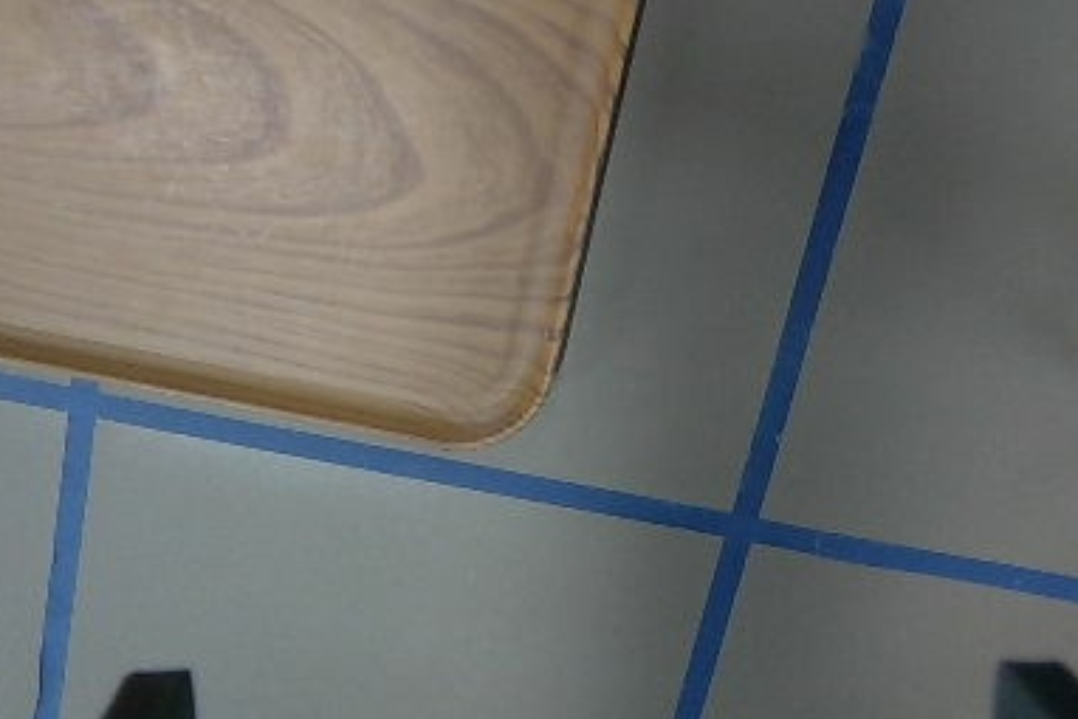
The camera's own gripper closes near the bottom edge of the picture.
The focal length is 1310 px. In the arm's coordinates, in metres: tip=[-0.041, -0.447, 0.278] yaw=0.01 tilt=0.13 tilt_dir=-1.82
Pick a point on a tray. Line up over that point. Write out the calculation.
Tray: pixel (148, 43)
Going straight down, the gripper lands at: (554, 194)
Error right in the image ≈ -0.134 m
Error up in the image ≈ 0.053 m
Image right, in the arm's axes = (cos(yaw), sin(yaw)) = (cos(0.01), sin(0.01)) = (1.000, 0.010)
Image up, in the arm's axes = (-sin(yaw), cos(yaw)) = (-0.010, 1.000)
Move = error right · image right + error up · image up = -0.134 · (1.000, 0.010) + 0.053 · (-0.010, 1.000) = (-0.135, 0.052) m
Goal = tip + move = (-0.041, -0.447) + (-0.135, 0.052) = (-0.176, -0.395) m
Distance to move = √((-0.135)² + 0.052²) = 0.145 m
Lined up before moving (within 0.02 m)? 0.145 ≥ 0.02, so no
